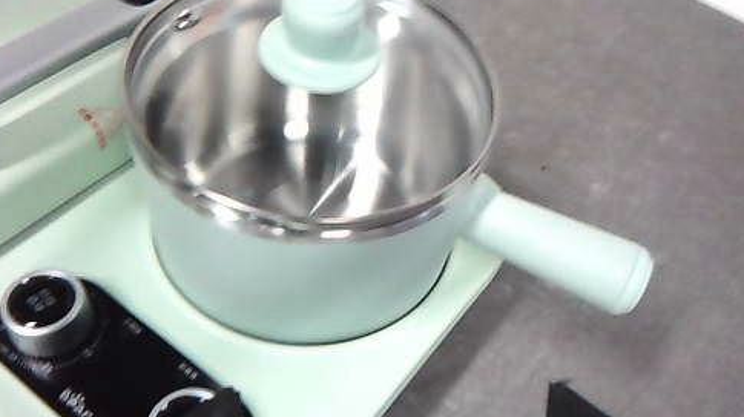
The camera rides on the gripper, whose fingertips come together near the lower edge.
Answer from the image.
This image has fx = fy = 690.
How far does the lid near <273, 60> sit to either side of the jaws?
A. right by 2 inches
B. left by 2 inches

B

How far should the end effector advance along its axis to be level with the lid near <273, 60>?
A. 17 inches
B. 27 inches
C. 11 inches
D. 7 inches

D

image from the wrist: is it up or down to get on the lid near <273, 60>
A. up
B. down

A

